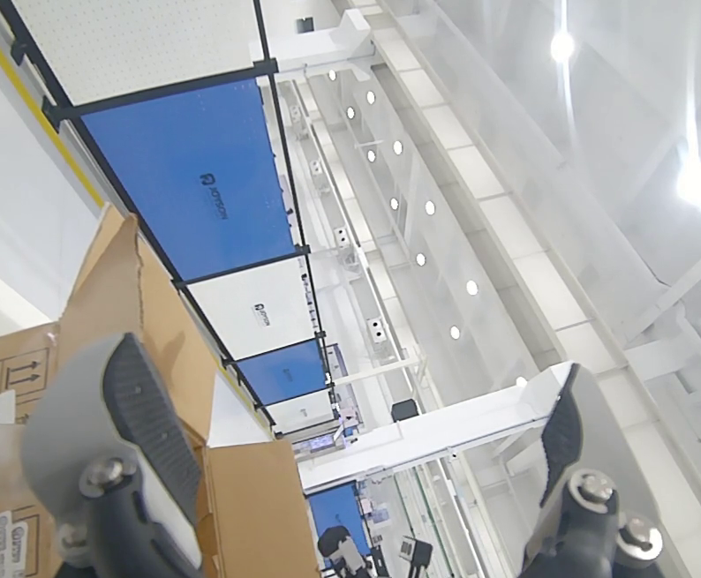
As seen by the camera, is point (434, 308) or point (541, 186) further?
point (434, 308)

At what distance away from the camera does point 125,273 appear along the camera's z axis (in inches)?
9.61

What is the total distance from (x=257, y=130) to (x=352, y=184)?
230.96 inches

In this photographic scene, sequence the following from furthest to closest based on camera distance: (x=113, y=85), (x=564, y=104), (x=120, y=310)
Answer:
(x=564, y=104), (x=113, y=85), (x=120, y=310)

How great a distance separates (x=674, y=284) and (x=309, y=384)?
162.04 inches

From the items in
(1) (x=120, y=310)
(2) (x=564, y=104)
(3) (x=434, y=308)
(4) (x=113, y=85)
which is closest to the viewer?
(1) (x=120, y=310)

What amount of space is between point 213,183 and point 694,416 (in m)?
5.180

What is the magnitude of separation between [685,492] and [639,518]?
5.763m

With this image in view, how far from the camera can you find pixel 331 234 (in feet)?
24.675

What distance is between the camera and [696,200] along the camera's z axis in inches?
156.29

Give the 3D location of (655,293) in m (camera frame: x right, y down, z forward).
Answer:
(3.238, 0.036, 4.389)

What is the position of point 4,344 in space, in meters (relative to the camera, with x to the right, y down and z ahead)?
(-0.249, 0.039, 0.295)

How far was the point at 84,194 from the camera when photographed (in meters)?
2.399

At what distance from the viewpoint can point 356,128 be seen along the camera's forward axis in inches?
339.59

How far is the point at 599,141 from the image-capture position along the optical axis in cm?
482.8

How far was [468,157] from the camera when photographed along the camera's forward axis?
6405 millimetres

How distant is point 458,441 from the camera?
5.574m

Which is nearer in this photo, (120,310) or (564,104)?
(120,310)

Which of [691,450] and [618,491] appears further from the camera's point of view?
[691,450]

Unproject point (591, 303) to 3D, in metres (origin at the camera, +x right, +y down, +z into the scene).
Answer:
(2.951, 0.168, 5.123)

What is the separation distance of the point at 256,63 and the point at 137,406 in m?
2.569

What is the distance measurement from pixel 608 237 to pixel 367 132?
517.9 cm

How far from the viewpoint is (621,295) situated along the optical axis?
4.800 meters
